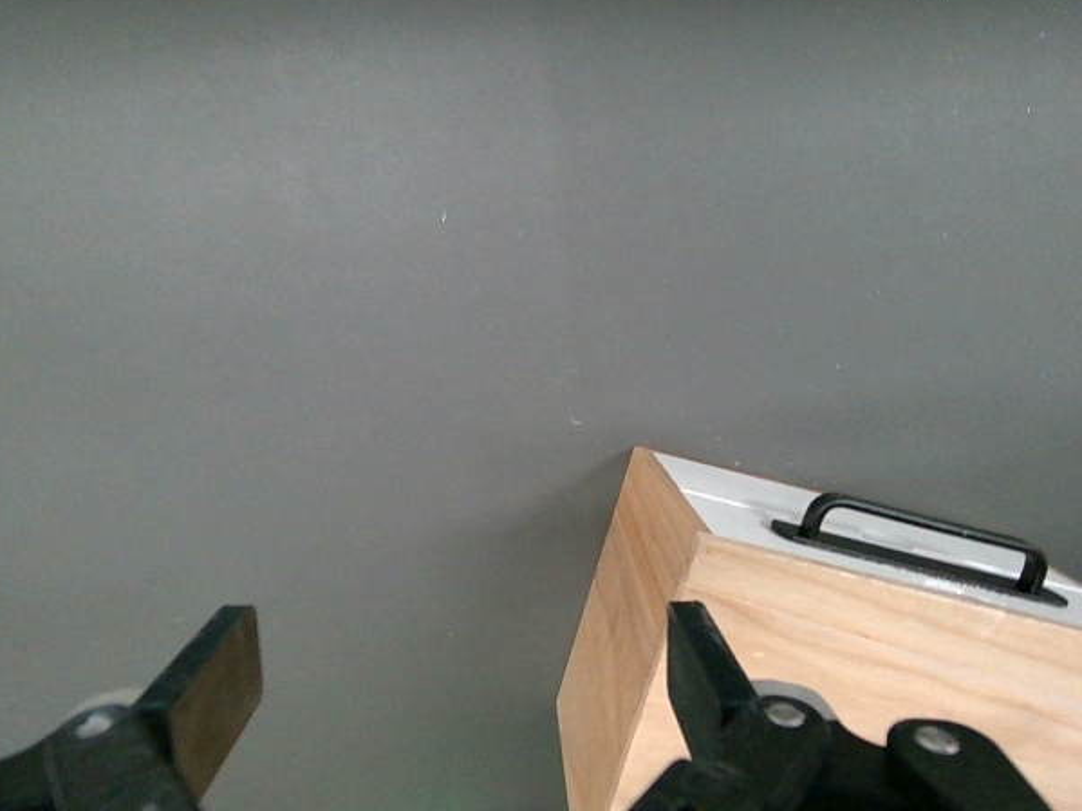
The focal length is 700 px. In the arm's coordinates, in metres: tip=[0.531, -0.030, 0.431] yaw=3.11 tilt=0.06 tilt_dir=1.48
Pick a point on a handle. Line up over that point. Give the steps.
Handle: at (826, 503)
Going straight down, the gripper lands at: (499, 384)
Error right in the image ≈ 0.216 m
Error up in the image ≈ -0.061 m
Image right, in the arm's axes = (cos(yaw), sin(yaw)) = (cos(3.11), sin(3.11)) = (-1.000, 0.032)
Image up, in the arm's axes = (-sin(yaw), cos(yaw)) = (-0.032, -1.000)
Move = error right × image right + error up × image up = 0.216 × (-1.000, 0.032) + (-0.061) × (-0.032, -1.000) = (-0.214, 0.068) m
New position = tip + move = (0.531, -0.030) + (-0.214, 0.068) = (0.317, 0.038) m
Distance to move = √((-0.214)² + 0.068²) = 0.225 m
Already lined up (within 0.02 m)? 0.225 ≥ 0.02, so no
